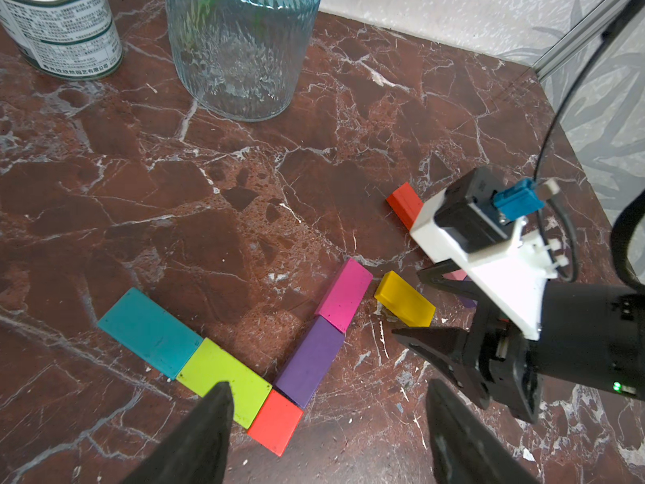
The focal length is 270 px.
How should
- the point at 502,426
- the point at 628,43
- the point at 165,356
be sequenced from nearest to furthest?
1. the point at 165,356
2. the point at 502,426
3. the point at 628,43

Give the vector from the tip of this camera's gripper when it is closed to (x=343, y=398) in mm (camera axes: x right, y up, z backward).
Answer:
(16, -74, -135)

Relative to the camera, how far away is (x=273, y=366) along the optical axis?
0.722 feet

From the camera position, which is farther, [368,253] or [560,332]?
[368,253]

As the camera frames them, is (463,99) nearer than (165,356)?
No

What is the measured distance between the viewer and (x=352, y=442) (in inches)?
8.72

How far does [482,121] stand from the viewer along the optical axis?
0.441 m

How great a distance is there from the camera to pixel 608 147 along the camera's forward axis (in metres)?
0.546

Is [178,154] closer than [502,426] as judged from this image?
Yes

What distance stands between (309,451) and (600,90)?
81.5cm

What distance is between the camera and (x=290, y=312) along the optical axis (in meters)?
0.238

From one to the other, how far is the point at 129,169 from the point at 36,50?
101mm

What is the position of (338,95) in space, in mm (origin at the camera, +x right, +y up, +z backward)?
(21, 174, -343)

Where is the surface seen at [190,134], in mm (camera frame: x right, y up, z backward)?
(-124, 94, -258)

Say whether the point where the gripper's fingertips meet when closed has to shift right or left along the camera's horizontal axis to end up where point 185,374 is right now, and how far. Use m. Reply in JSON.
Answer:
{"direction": "left", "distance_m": 0.095}

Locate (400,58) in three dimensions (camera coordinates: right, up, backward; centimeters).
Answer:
(12.2, 26.6, -41.5)

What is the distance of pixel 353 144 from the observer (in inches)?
12.81

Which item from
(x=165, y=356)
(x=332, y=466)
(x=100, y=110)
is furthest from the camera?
(x=100, y=110)

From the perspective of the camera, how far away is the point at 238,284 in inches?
9.06

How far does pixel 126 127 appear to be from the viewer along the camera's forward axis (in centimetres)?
23.9

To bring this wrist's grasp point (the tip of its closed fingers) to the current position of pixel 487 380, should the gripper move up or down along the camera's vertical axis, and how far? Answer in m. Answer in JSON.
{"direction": "down", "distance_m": 0.030}

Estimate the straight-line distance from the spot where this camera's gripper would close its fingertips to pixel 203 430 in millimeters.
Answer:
40

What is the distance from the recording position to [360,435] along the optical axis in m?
0.226

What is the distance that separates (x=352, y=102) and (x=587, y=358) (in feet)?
1.059

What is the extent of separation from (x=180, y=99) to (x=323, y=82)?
6.60 inches

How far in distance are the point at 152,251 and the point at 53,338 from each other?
0.076 meters

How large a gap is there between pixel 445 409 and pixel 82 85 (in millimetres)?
338
